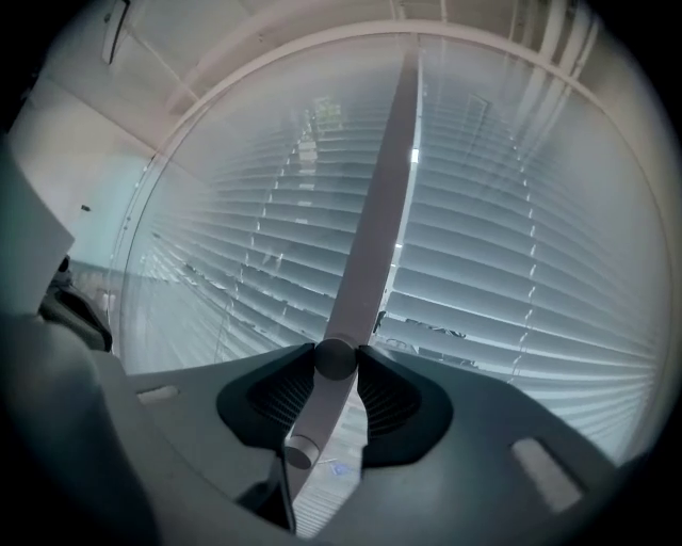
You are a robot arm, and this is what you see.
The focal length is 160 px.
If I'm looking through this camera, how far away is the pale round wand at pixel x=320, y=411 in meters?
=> 0.105
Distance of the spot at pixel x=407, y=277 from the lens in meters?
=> 0.131
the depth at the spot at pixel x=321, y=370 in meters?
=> 0.101
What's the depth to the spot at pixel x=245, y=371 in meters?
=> 0.058
